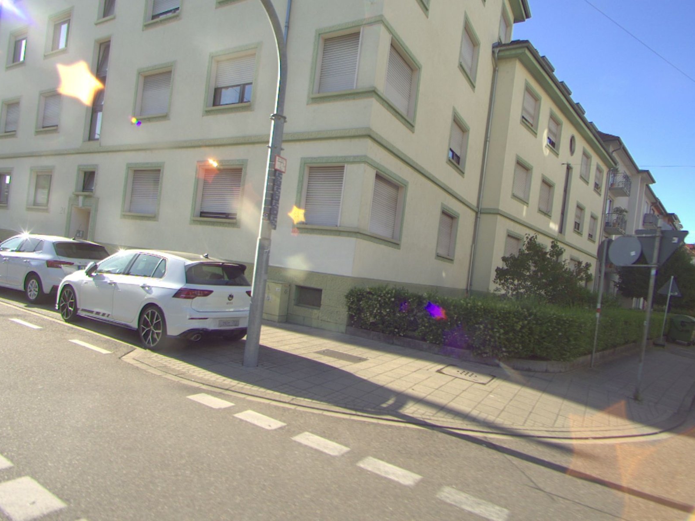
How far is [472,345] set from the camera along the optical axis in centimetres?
816

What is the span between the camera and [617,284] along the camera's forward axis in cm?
3184

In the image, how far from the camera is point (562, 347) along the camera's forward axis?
8.36 metres

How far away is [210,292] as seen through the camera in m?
6.48

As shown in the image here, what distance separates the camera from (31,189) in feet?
59.9

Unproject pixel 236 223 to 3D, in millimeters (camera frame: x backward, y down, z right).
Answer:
(-11737, -976, -3035)

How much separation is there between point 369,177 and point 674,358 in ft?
42.8

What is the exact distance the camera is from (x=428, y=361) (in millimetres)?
7880

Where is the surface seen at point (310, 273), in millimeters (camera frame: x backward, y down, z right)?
(-10381, 303, -905)

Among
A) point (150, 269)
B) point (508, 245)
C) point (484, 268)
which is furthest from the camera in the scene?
point (508, 245)

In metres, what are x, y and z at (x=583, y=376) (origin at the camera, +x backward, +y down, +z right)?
(-8.86, 2.32, 4.90)

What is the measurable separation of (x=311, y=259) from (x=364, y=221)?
156 cm

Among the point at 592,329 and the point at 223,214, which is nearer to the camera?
the point at 592,329

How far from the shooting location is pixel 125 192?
14579 millimetres

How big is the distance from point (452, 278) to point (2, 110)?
21818 mm

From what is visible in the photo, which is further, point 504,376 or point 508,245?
point 508,245

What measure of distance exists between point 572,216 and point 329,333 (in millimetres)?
20709

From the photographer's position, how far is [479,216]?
17.9 m

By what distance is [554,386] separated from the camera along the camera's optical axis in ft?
24.3

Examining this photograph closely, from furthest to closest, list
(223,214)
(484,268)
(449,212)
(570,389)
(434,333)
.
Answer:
(484,268) → (449,212) → (223,214) → (434,333) → (570,389)

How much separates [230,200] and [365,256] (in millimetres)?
4507

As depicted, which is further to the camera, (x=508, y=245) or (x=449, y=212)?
(x=508, y=245)

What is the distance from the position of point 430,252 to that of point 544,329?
613 centimetres
